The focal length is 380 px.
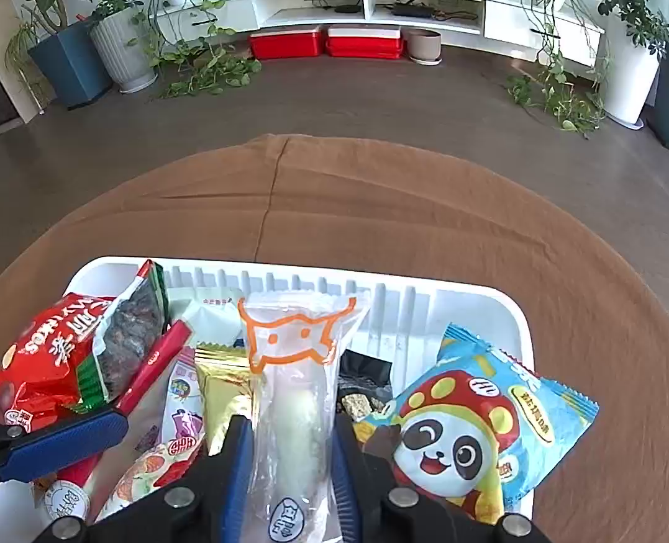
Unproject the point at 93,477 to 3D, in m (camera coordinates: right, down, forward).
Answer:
(-0.102, 0.085, 0.120)

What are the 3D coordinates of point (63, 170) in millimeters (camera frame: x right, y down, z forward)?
(-1268, -546, 1447)

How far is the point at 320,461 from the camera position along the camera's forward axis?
103 millimetres

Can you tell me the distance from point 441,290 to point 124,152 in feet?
5.376

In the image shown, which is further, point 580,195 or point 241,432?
point 580,195

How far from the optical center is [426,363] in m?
0.203

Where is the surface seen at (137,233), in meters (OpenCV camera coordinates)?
(-0.164, -0.037, 0.289)

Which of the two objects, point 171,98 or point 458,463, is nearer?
point 458,463

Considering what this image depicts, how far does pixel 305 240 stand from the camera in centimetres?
26.9

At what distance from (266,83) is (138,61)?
0.851 metres

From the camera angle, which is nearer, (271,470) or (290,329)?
(271,470)

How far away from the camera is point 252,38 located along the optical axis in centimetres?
170.3

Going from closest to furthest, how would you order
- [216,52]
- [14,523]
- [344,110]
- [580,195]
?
[14,523] → [580,195] → [344,110] → [216,52]

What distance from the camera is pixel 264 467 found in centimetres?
10.2

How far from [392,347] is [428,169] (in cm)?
16.9

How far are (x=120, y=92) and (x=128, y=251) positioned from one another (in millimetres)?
2298

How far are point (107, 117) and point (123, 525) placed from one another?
2235 millimetres

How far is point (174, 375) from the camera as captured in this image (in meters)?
0.150

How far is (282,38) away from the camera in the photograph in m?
1.699

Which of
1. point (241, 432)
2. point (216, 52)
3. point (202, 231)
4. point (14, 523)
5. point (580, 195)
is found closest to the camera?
point (241, 432)

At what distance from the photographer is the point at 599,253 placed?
249 mm

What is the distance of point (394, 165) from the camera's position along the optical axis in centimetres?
31.3

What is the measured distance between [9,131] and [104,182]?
2.001 m
